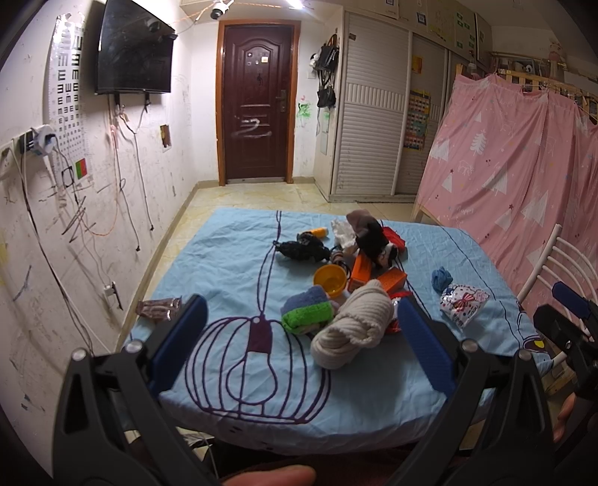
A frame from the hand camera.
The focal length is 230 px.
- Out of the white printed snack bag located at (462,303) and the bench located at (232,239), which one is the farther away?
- the bench
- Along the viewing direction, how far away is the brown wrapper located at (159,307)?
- approx. 0.225 m
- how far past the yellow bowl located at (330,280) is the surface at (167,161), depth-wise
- approx. 1.307 m
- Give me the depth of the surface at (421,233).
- approx. 0.440 m
